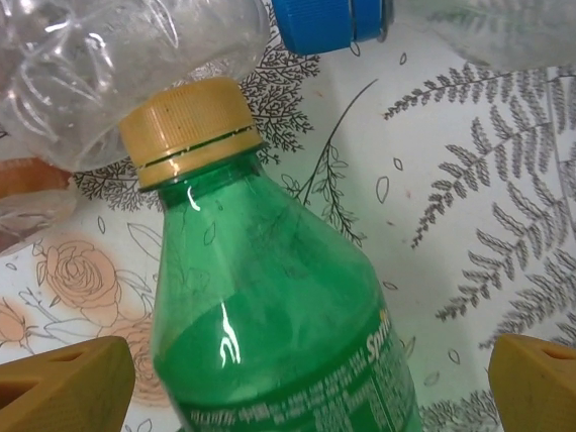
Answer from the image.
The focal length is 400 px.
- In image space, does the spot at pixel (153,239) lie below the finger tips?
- no
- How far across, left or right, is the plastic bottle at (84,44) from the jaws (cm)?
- left: 3.9 cm
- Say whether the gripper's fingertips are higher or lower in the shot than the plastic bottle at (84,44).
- lower
